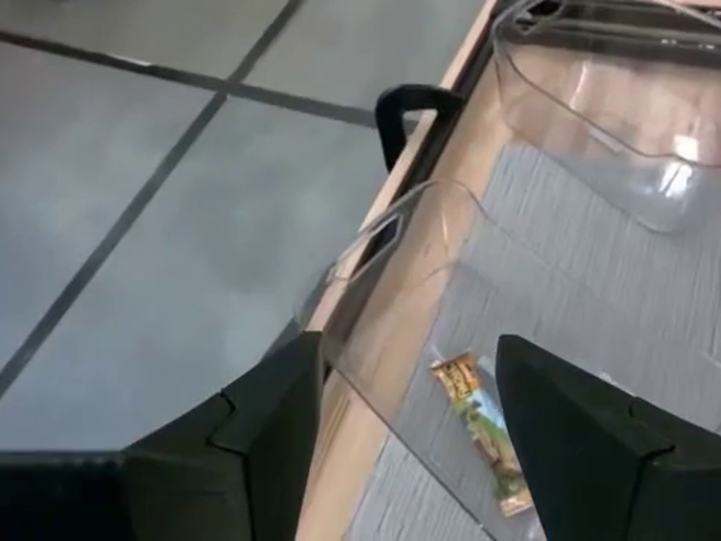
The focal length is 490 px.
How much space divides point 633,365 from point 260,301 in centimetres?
128.4

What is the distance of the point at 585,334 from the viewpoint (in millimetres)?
411

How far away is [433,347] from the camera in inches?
16.82

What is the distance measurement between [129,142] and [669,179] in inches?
83.92

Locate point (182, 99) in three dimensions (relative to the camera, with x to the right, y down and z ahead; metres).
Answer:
(-0.786, -0.753, 2.169)

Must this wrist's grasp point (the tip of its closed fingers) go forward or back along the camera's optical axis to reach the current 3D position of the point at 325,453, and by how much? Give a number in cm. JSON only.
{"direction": "forward", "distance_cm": 30.2}

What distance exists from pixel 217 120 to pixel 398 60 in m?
0.794

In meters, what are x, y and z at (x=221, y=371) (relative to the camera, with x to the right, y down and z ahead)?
(-0.413, 0.302, 1.457)

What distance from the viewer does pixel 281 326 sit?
1488 mm

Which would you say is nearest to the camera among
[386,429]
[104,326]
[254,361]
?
[386,429]

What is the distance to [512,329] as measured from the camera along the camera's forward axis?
42.5 cm

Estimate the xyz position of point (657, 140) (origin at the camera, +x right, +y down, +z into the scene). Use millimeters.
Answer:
(308, -135, 493)

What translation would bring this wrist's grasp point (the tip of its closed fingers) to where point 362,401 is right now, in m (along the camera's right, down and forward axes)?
(-0.011, 0.095, 0.316)

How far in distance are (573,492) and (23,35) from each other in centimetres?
355.1

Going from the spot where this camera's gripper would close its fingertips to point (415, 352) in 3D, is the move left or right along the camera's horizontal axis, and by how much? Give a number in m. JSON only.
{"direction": "right", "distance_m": 0.035}

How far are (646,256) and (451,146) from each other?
0.764ft

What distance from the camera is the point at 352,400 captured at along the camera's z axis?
428 mm

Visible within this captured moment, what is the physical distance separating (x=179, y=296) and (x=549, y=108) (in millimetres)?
1411

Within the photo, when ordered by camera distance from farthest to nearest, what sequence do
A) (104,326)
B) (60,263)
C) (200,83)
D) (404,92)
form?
(200,83), (60,263), (104,326), (404,92)

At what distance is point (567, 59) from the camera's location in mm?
581

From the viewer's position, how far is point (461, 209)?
502mm

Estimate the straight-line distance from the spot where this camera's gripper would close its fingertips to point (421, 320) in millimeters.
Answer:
333

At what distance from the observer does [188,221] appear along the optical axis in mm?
1797

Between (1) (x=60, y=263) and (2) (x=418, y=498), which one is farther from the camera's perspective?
(1) (x=60, y=263)

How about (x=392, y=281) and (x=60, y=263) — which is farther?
(x=60, y=263)

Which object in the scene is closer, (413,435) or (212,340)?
(413,435)

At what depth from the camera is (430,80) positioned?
1.887m
